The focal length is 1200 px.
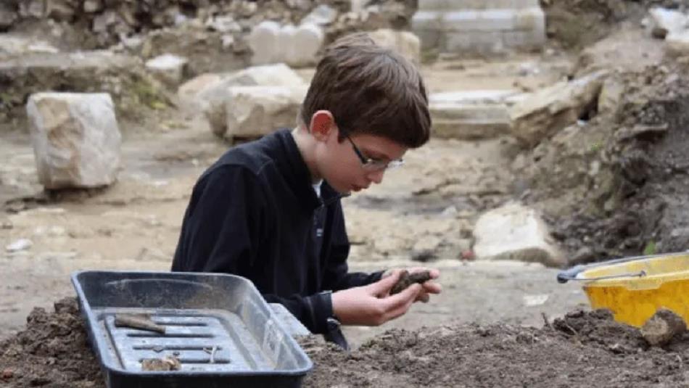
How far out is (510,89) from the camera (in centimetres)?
1189

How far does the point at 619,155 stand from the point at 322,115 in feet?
15.3

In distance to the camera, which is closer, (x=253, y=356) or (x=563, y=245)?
(x=253, y=356)

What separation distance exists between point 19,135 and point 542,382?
29.8 feet

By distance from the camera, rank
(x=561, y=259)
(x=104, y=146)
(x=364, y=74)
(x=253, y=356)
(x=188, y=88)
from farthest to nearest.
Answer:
1. (x=188, y=88)
2. (x=104, y=146)
3. (x=561, y=259)
4. (x=364, y=74)
5. (x=253, y=356)

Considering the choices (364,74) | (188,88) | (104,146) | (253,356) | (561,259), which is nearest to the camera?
(253,356)

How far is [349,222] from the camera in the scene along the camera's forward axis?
7.68 meters

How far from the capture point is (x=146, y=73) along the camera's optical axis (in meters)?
12.0

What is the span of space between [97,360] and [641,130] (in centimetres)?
526

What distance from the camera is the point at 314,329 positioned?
9.44 feet

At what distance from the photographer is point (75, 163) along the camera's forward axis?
8.17m

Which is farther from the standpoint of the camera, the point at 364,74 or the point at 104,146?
the point at 104,146

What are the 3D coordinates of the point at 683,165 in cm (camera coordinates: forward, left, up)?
(666, -188, 16)

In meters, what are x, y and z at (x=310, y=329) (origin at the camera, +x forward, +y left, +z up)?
(2.88, 0.08, -0.33)

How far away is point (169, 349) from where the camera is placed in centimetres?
210

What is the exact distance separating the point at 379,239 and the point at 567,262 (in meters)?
1.27

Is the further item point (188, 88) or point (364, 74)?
point (188, 88)

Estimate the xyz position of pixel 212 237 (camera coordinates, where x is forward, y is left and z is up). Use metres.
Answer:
(2.82, 0.31, -0.10)

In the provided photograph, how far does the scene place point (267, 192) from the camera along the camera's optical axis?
2887 millimetres

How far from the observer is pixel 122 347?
2.07 m

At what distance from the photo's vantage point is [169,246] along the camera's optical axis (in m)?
7.02

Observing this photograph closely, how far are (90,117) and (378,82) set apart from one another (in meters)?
5.90

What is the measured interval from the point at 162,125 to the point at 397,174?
2992mm
